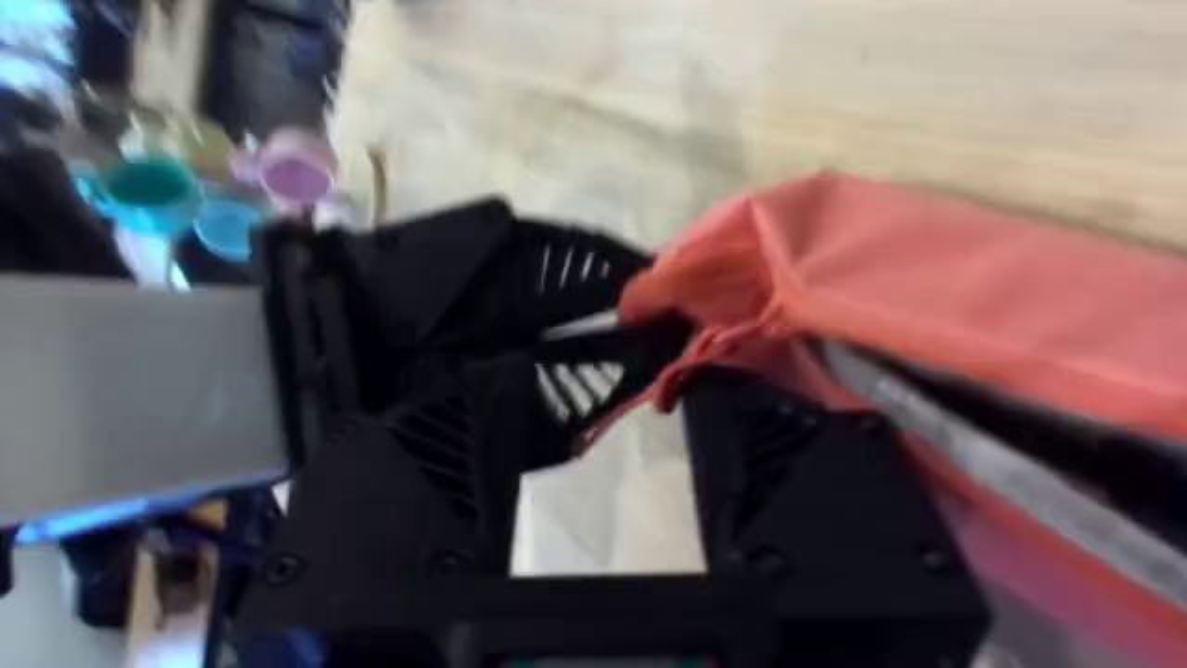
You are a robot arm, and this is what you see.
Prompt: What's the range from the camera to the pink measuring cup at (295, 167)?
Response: Close to 532 mm.

